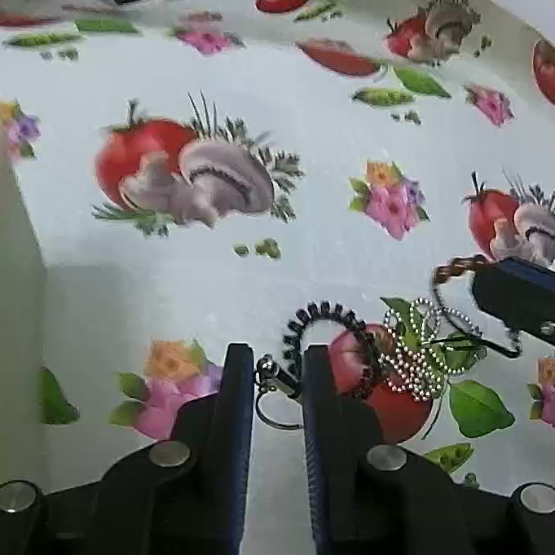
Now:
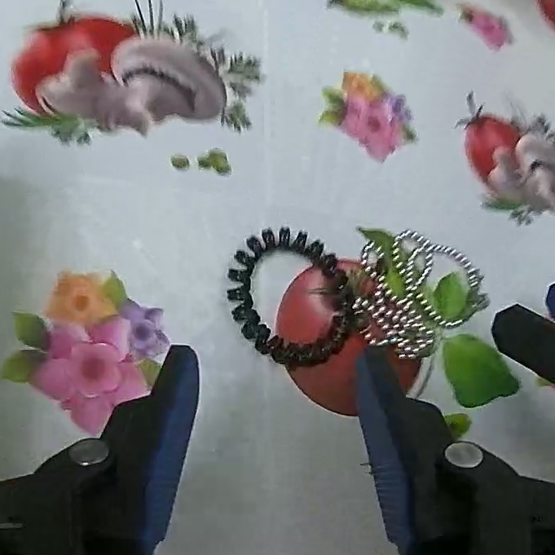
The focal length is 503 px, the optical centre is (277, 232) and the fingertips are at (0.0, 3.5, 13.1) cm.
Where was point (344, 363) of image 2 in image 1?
[372, 406]
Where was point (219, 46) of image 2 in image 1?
[265, 146]
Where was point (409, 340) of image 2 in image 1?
[422, 386]
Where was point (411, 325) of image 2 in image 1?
[423, 374]
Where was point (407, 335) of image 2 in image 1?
[420, 382]
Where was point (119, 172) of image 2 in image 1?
[193, 258]
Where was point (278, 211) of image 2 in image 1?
[319, 287]
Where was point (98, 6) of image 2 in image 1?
[162, 110]
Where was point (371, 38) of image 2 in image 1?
[389, 128]
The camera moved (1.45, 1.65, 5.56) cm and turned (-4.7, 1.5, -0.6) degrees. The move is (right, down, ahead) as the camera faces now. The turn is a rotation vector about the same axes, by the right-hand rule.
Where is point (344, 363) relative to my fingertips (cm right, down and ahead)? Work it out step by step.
Match in image 1: (372, 406)
Lens distortion: too large to triangulate
Estimated depth: about 19.3 cm
Right of the camera: about 2.7 cm
Down from the camera: about 5.2 cm
From the fingertips = (right, down, depth) - fingertips = (2.7, 5.2, 19.3) - (0.0, 3.5, 13.1) = (2.7, 1.7, 6.2) cm
Between the fingers? no
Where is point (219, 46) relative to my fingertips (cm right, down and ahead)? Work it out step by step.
Match in image 1: (265, 146)
Lens distortion: too large to triangulate
Estimated depth: about 23.8 cm
Right of the camera: about -2.9 cm
Down from the camera: about -9.3 cm
From the fingertips = (right, down, depth) - fingertips = (-2.9, -9.3, 23.8) - (0.0, 3.5, 13.1) = (-2.9, -12.8, 10.7) cm
Between the fingers? no
